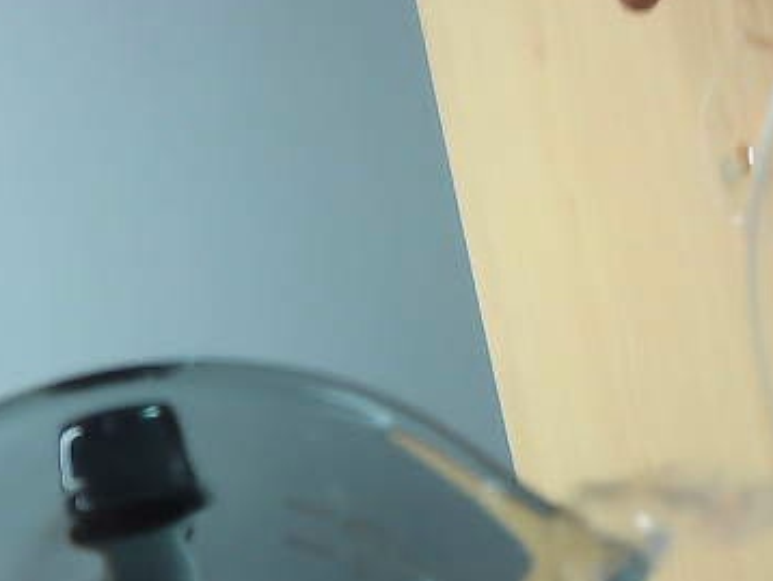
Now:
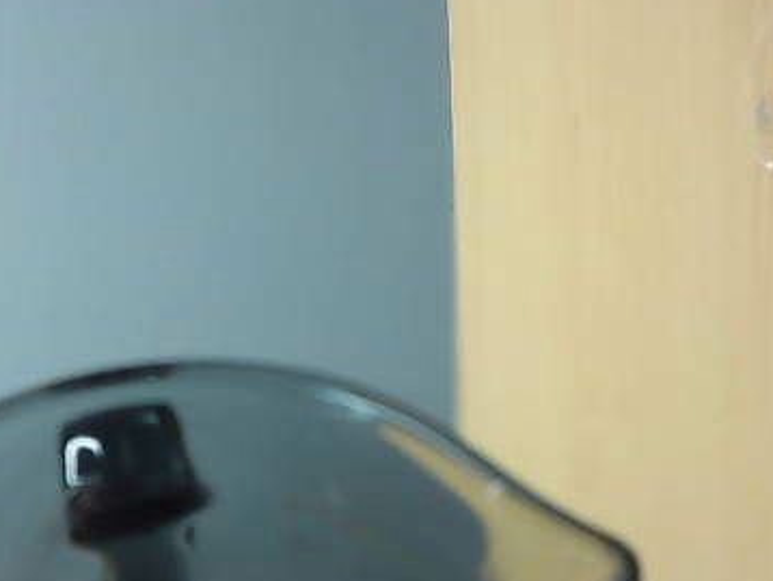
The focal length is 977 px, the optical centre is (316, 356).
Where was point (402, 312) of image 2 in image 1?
[439, 401]
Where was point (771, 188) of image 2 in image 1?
[761, 240]
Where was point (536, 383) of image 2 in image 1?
[579, 456]
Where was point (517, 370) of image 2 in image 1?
[559, 445]
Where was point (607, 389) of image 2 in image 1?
[646, 455]
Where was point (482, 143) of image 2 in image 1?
[491, 227]
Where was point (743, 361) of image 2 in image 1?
[768, 413]
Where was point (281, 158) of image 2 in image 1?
[299, 271]
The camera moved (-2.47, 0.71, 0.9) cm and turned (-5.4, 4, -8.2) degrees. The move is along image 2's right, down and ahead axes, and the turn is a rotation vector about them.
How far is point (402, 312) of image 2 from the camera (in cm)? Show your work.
Match in image 1: (439, 401)
Lens distortion: small
With the camera's turn undone = (439, 401) rotated by (5.4, -4, 8.2) degrees = (369, 321)
Parallax in x = 369 - 402 = -33 px
Pixels from centre = 369 - 316 = 53 px
Depth = (focal length * move right - pixels from centre * move ahead) / parallax = (977 * (-2.47) - 53 * 0.9) / (-33) = (-2413.19 - 47.7) / (-33) = -2460.89 / (-33) = 74.6 cm
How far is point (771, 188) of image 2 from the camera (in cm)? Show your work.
Match in image 1: (761, 240)
Lens distortion: small
With the camera's turn undone = (761, 240) rotated by (5.4, -4, 8.2) degrees = (704, 210)
Parallax in x = 704 - 771 = -67 px
Pixels from centre = 704 - 316 = 388 px
Depth = (focal length * move right - pixels from centre * move ahead) / parallax = (977 * (-2.47) - 388 * 0.9) / (-67) = (-2413.19 - 349.2) / (-67) = -2762.39 / (-67) = 41.2 cm
